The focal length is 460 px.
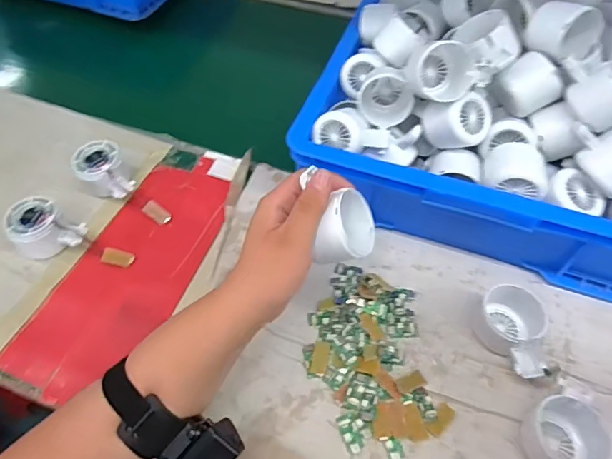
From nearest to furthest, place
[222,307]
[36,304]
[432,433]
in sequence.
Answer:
1. [222,307]
2. [432,433]
3. [36,304]

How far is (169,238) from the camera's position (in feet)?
1.829

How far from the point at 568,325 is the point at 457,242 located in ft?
0.455

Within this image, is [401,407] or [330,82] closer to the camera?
[401,407]

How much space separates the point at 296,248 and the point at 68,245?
30.9 cm

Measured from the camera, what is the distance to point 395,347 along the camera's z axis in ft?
1.568

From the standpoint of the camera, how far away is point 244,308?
366 mm

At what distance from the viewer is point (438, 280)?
0.533 meters

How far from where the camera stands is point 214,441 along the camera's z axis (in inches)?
14.37

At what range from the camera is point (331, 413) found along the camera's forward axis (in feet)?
1.478

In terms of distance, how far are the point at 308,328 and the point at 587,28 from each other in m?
0.424

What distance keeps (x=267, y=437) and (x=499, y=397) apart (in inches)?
8.76

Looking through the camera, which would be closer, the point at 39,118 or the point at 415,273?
the point at 415,273

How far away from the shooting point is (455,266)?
54.2 cm

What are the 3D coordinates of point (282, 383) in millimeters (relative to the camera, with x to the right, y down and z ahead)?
(-24, 149, 468)

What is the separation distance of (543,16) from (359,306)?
35.4cm

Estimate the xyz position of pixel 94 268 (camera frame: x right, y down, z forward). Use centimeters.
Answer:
(-24.0, 4.2, 52.5)

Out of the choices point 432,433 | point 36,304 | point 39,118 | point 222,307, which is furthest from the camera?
point 39,118

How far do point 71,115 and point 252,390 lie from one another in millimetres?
479

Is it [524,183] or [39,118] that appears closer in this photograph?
[524,183]

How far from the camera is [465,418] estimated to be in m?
0.451

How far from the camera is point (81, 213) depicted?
56.2 cm

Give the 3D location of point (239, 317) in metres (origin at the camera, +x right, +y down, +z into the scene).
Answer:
(-0.051, 0.067, 0.366)
